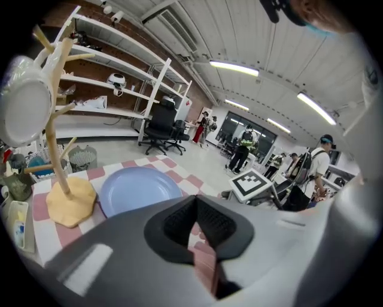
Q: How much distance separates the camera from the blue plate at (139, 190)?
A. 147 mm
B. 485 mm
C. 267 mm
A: C.
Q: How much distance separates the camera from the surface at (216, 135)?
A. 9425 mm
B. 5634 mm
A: B.
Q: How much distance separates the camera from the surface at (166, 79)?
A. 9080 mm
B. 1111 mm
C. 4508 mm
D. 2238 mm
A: D.
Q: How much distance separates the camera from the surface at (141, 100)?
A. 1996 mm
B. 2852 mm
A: A.
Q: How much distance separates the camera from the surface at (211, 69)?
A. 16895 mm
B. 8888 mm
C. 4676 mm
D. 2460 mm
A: D.
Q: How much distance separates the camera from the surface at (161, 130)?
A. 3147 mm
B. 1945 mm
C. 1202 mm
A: B.
